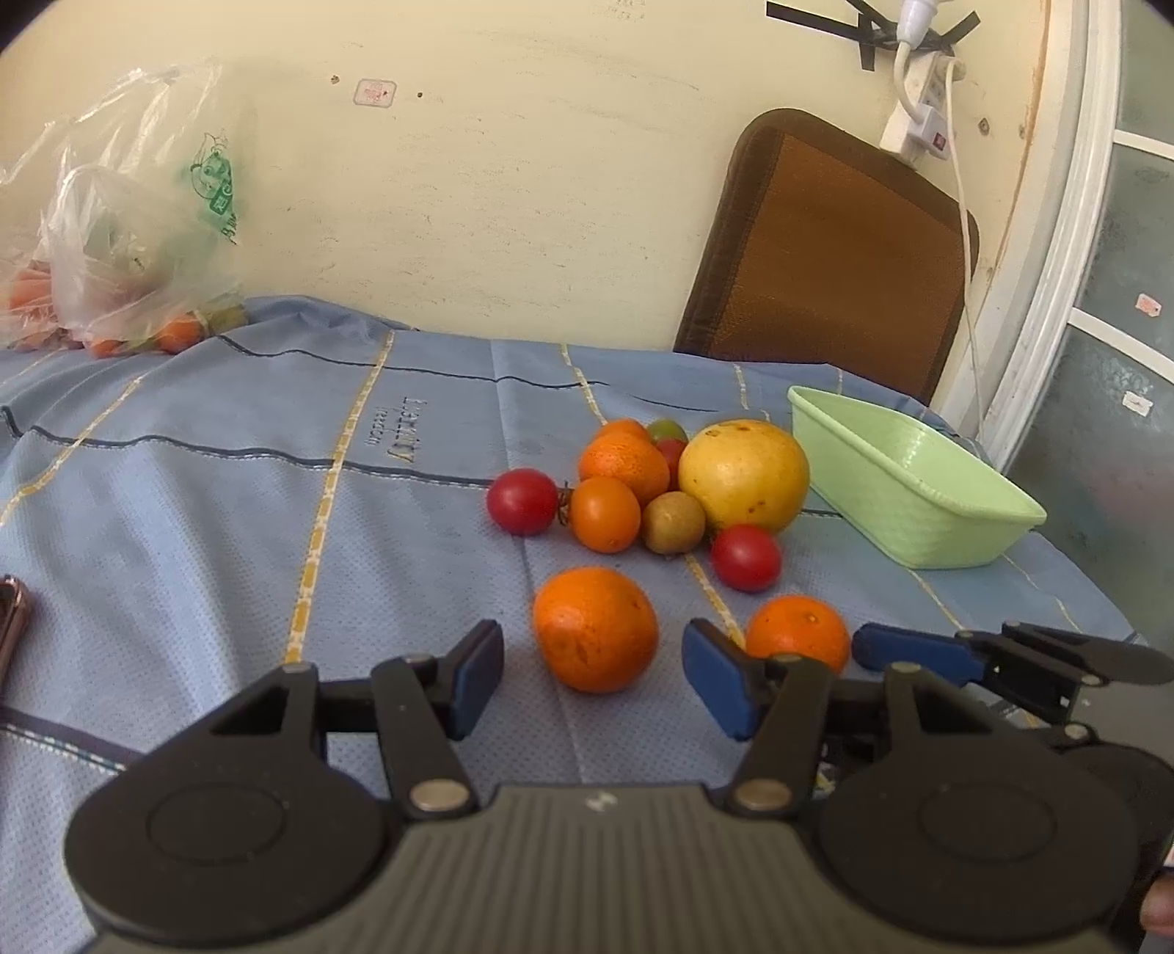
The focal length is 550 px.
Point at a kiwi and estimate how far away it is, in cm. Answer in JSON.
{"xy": [674, 521], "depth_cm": 22.7}
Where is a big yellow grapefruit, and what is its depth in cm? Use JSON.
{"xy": [743, 473], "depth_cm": 23.0}
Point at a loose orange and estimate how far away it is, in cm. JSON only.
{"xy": [594, 629], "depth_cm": 14.2}
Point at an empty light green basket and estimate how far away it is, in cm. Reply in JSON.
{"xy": [914, 483], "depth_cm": 25.4}
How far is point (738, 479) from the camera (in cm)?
23.0
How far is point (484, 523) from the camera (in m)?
0.223
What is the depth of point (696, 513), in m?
0.233
